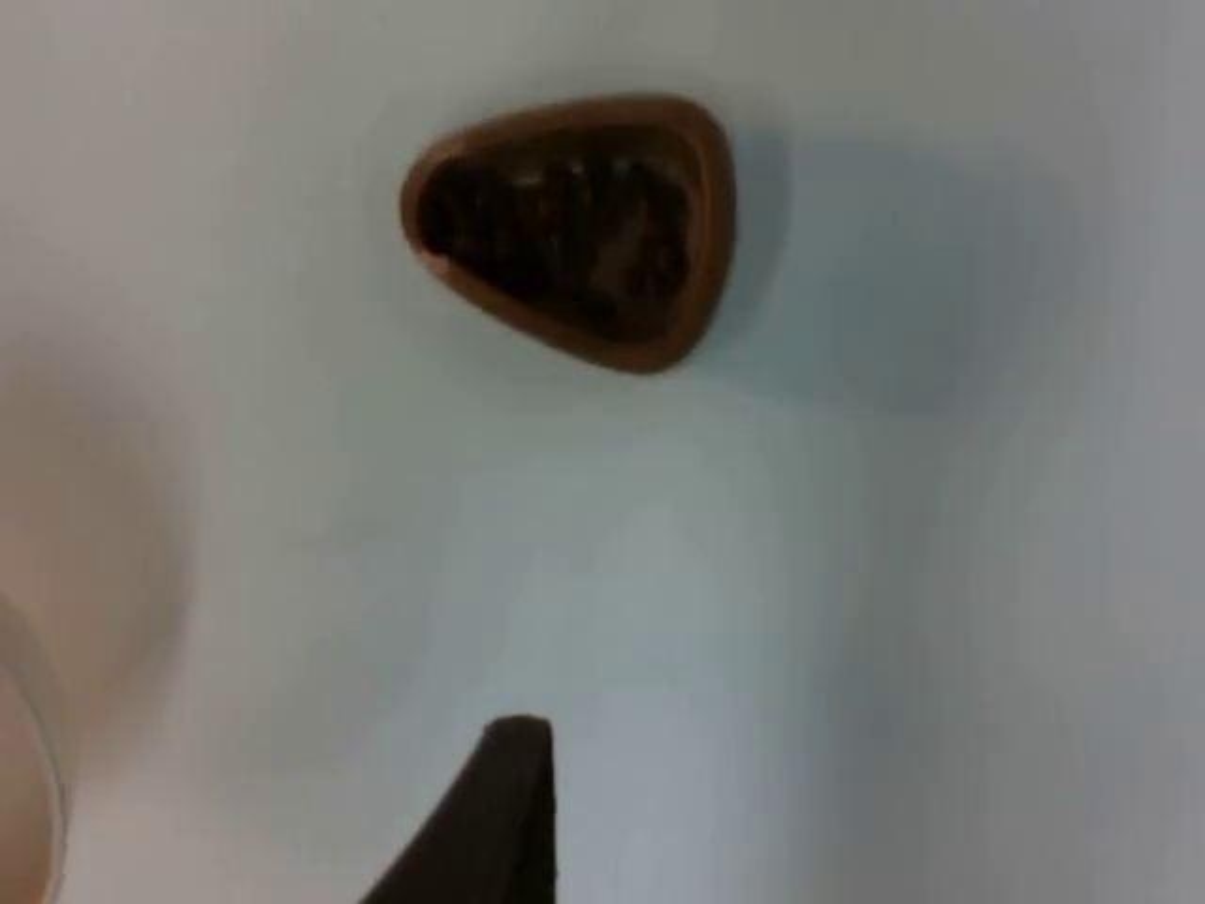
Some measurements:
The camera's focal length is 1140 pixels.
Q: Please work out how wide the bowl seen at 578,217 is. (Unit: cm) Roughly is fine.
A: That'd be about 9cm.
Q: please estimate depth for the bowl seen at 578,217
(Unit: cm) Roughly is fine.
A: Close to 34cm.
